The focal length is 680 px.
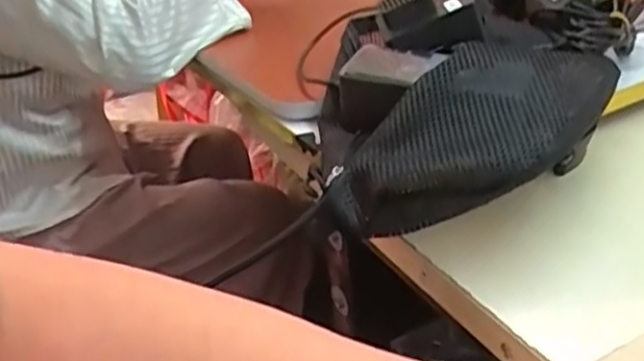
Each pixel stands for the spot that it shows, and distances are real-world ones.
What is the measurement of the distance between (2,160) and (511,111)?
61.1 centimetres

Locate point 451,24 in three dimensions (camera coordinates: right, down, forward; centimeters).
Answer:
(9.3, -11.2, 48.5)

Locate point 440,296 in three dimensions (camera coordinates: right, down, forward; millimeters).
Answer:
(71, 69, 405)

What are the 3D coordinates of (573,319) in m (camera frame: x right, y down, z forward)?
(0.153, 0.085, 0.413)

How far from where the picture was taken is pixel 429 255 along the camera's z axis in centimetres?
42.0

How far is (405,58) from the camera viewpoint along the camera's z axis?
465 millimetres

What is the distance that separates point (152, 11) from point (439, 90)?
0.987ft

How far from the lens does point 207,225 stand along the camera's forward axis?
35.71 inches

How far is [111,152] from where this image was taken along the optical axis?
947 mm

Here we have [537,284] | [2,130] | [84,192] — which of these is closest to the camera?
[537,284]

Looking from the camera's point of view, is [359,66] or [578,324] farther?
[359,66]

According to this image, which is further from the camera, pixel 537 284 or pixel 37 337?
pixel 537 284

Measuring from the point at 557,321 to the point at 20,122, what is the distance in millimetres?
625

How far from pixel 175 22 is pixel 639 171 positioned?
396 mm

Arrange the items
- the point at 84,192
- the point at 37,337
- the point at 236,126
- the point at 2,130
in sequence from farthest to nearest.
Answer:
the point at 236,126
the point at 84,192
the point at 2,130
the point at 37,337

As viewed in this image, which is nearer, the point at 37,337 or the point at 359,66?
the point at 37,337

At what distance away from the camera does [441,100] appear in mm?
417

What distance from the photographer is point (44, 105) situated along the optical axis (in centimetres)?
75.8

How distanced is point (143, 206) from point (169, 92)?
0.310 meters

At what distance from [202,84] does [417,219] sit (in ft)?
2.620

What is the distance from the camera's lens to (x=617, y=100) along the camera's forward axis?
0.513 m

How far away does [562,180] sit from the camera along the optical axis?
18.29 inches

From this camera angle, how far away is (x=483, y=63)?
1.444 ft
